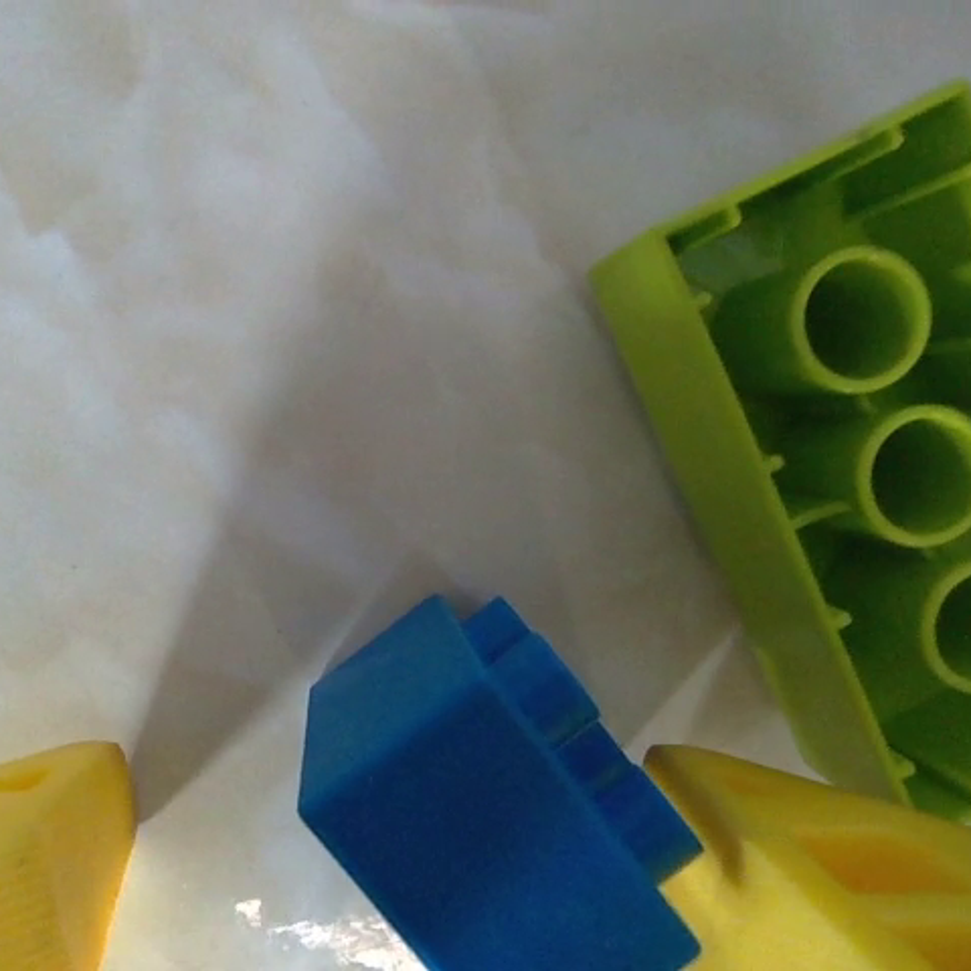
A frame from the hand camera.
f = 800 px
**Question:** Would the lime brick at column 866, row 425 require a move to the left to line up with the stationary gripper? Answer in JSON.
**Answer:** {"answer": true}

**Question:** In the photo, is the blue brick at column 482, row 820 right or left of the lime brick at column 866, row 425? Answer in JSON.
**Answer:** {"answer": "left"}

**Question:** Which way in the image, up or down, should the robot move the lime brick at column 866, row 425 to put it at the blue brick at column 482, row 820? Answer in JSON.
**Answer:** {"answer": "down"}

